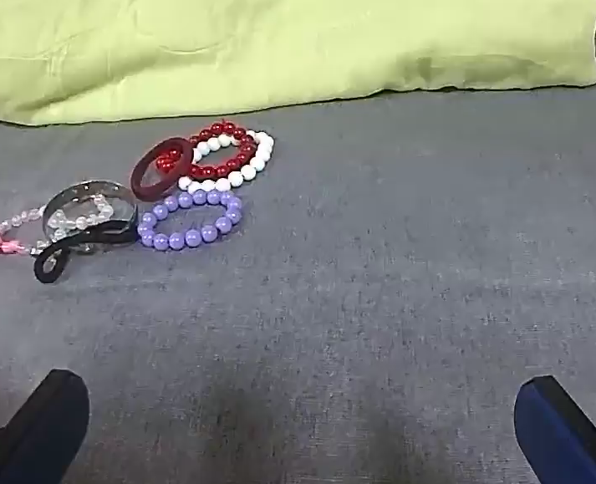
Judging by eye, the spot at pixel (467,327) is 23.0 centimetres from the camera.
Looking through the camera, the spot at pixel (430,62) is about 38.0 centimetres away.
The estimated distance from the spot at pixel (430,62) to the spot at pixel (467,327) is 23.7 centimetres.
The real-world distance between the spot at pixel (534,152) and the spot at pixel (43,331) is approximately 33.2 centimetres.
A straight line from the spot at pixel (342,206) to the spot at pixel (315,216) would be 1.8 centimetres long.
